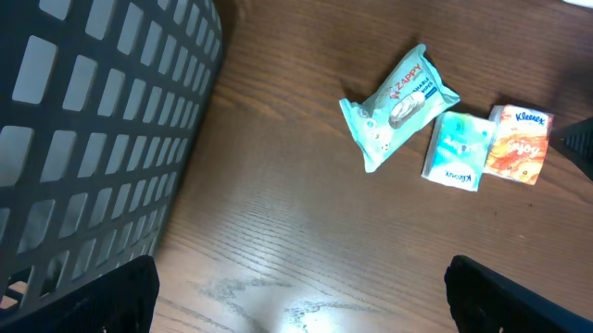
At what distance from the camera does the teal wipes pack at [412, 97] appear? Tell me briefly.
Looks like 29.6 centimeters.
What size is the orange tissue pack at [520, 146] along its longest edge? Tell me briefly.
Roughly 7.2 centimeters.
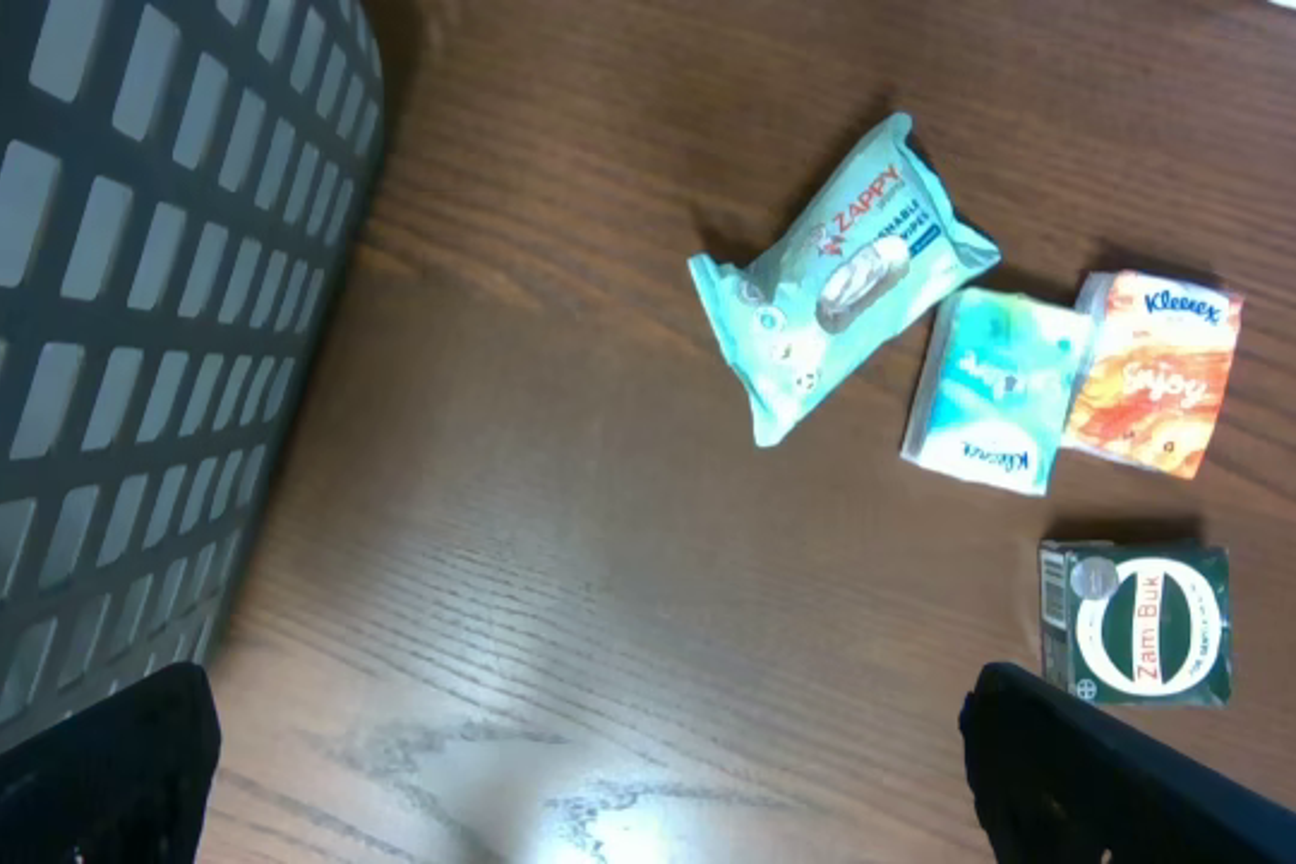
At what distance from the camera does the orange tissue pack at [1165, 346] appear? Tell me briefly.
Looks like 29.7 centimeters.
